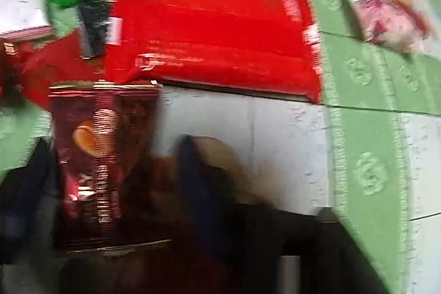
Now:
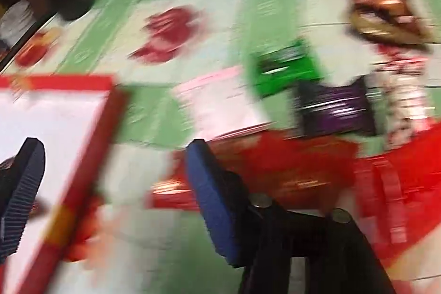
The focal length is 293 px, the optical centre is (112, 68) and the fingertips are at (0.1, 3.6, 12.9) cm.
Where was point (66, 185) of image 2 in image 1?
out of view
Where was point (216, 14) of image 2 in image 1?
out of view
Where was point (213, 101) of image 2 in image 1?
[0, 7]
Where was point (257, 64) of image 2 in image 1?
out of view
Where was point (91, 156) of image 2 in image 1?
out of view
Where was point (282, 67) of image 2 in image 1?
out of view
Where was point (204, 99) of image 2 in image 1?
out of view
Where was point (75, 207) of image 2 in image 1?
out of view
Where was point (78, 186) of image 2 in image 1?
out of view
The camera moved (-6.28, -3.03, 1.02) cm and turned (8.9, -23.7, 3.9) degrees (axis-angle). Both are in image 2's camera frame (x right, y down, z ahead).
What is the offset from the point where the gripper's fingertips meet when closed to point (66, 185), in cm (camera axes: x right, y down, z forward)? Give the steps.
In image 1: out of view, so can't triangulate
Depth ≈ 17.6 cm
Right of the camera ≈ -2.9 cm
Down from the camera ≈ 7.6 cm
Offset = (right, down, depth) - fingertips = (-2.9, 7.6, 17.6) - (0.1, 3.6, 12.9) = (-3.0, 4.0, 4.7) cm
Would closing now pinch that exact spot? no
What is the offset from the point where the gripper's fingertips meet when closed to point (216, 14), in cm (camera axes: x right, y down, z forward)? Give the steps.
In image 1: out of view, so can't triangulate
Depth ≈ 28.2 cm
Right of the camera ≈ 10.6 cm
Down from the camera ≈ -5.5 cm
Offset = (right, down, depth) - fingertips = (10.6, -5.5, 28.2) - (0.1, 3.6, 12.9) = (10.5, -9.1, 15.3) cm
Would closing now pinch that exact spot? no
